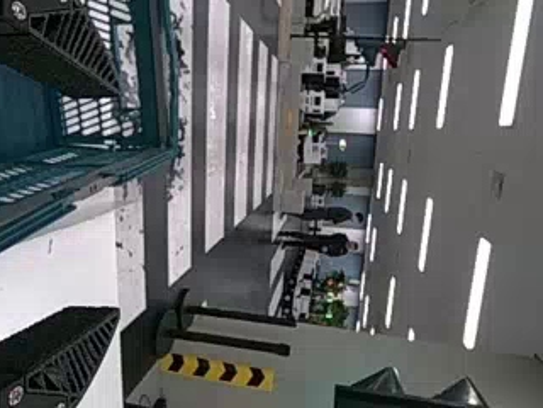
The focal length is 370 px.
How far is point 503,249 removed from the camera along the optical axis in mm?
3528

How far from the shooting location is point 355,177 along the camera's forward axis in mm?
13263

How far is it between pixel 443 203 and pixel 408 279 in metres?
2.361

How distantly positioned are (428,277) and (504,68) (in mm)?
3340

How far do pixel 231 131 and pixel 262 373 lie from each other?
231.0cm

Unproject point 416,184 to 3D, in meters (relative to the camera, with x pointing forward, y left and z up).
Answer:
(7.454, -2.888, 0.392)

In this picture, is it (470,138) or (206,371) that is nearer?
(206,371)

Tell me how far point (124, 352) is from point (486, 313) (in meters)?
3.470

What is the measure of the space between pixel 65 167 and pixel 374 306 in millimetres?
11433

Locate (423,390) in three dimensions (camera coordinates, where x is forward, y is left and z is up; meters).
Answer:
(2.448, -0.996, -1.225)

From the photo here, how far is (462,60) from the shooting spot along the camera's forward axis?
5209mm

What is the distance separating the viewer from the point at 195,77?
2.734m

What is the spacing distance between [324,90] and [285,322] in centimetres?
758.5

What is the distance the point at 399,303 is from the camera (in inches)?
311.52

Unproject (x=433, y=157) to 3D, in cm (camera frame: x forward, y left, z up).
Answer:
(630.6, -273.0, 79.2)

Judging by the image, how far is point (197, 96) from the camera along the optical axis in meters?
2.813

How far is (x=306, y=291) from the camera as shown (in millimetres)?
9837

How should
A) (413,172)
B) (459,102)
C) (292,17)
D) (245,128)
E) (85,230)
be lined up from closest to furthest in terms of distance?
(85,230)
(245,128)
(459,102)
(292,17)
(413,172)

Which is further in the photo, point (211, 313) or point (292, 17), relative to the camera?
point (292, 17)

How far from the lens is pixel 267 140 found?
570.1 cm

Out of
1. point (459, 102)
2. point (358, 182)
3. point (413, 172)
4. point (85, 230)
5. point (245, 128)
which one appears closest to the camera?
point (85, 230)

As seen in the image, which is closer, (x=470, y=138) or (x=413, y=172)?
(x=470, y=138)

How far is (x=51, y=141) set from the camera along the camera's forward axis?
0.434 metres
